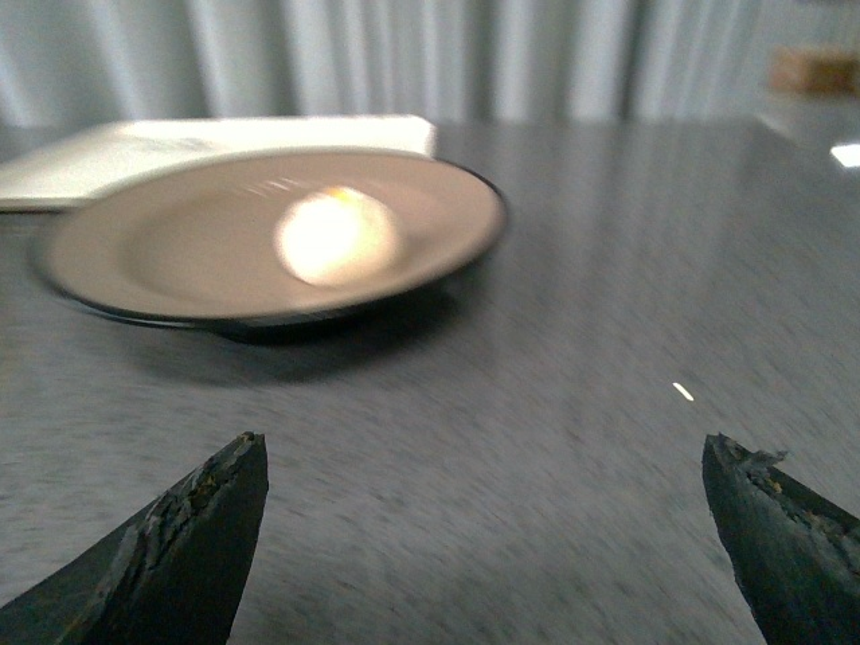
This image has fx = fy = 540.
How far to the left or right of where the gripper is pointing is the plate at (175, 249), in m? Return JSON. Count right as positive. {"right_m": -0.145}
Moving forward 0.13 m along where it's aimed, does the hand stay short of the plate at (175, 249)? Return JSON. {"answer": true}
